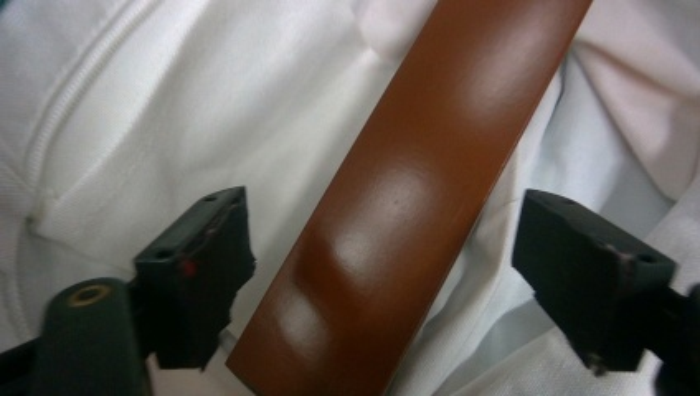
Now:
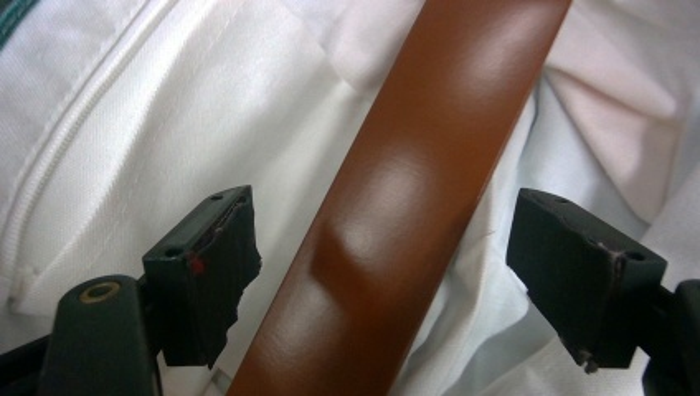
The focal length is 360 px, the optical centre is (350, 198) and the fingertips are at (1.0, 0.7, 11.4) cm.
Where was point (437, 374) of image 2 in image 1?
[452, 346]
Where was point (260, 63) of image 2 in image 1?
[292, 17]
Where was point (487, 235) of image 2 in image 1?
[511, 202]
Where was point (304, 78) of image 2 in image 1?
[332, 39]
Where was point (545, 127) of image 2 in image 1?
[571, 103]
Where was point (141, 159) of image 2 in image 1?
[169, 95]
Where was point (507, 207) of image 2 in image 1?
[530, 180]
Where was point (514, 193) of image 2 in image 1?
[536, 168]
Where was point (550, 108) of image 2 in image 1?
[577, 83]
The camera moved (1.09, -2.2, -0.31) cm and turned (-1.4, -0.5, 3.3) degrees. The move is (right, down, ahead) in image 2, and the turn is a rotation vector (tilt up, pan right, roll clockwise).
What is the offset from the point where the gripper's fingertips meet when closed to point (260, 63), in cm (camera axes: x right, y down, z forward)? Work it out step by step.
In image 1: (292, 17)
Lens distortion: small
Corrected for the turn = (292, 17) rotated by (1.4, 0.5, -3.3) degrees = (284, 10)
Disparity in y = 10 - 63 = -53 px
Pixels from centre = 10 - 198 = -188 px
Depth = (focal length · move down - pixels from centre · move ahead) / disparity = (360 · (-2.2) - (-188) · (-0.31)) / (-53) = (-792 - 58.28) / (-53) = -850.28 / (-53) = 16.0 cm
Right of the camera = (x - centre x) · depth / focal length = (260 - 350) · 16.0 / 360 = -4.0 cm
Down from the camera = (y - centre y) · depth / focal length = (63 - 198) · 16.0 / 360 = -6.0 cm
Offset = (right, down, depth) - fingertips = (-4.0, -6.0, 16.0) - (1.0, 0.7, 11.4) = (-5.0, -6.7, 4.6) cm
Is that point where the fingertips would close? no
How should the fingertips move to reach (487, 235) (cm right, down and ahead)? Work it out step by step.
In image 1: (511, 202)
Lens distortion: small
Corrected for the turn = (511, 202) rotated by (1.4, 0.5, -3.3) degrees = (515, 184)
Disparity in y = 184 - 235 = -51 px
Pixels from centre = 184 - 198 = -14 px
Depth = (focal length · move down - pixels from centre · move ahead) / disparity = (360 · (-2.2) - (-14) · (-0.31)) / (-51) = (-792 - 4.34) / (-51) = -796.34 / (-51) = 15.6 cm
Right of the camera = (x - centre x) · depth / focal length = (487 - 350) · 15.6 / 360 = 5.9 cm
Down from the camera = (y - centre y) · depth / focal length = (235 - 198) · 15.6 / 360 = 1.6 cm
Offset = (right, down, depth) - fingertips = (5.9, 1.6, 15.6) - (1.0, 0.7, 11.4) = (4.9, 0.9, 4.2) cm
Is that point where the fingertips would close? no
